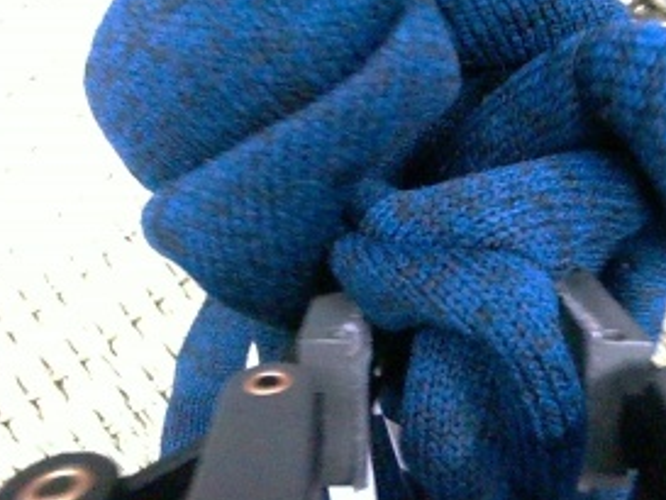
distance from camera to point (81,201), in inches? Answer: Estimated at 7.9 inches.
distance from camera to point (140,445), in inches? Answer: Estimated at 7.0 inches.
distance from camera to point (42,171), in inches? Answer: Estimated at 8.1 inches.
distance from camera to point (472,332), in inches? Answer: Estimated at 2.9 inches.
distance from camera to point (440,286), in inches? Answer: Estimated at 3.0 inches.
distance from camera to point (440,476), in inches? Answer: Estimated at 3.0 inches.
